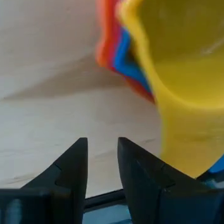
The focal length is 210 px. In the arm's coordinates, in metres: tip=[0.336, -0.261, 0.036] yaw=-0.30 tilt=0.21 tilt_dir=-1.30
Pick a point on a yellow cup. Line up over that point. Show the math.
Yellow cup: at (198, 54)
Where the gripper would land: (93, 107)
Gap right in the image ≈ 0.061 m
Gap up in the image ≈ 0.041 m
Image right, in the arm's axes = (cos(yaw), sin(yaw)) = (cos(-0.30), sin(-0.30)) = (0.955, -0.296)
Image up, in the arm's axes = (-sin(yaw), cos(yaw)) = (0.296, 0.955)
Move = gap right · image right + gap up · image up = 0.061 · (0.955, -0.296) + 0.041 · (0.296, 0.955) = (0.070, 0.021) m
Target = tip + move = (0.336, -0.261) + (0.070, 0.021) = (0.406, -0.240) m
Length of the move = √(0.070² + 0.021²) = 0.073 m
Already lined up (within 0.02 m)? 0.073 ≥ 0.02, so no
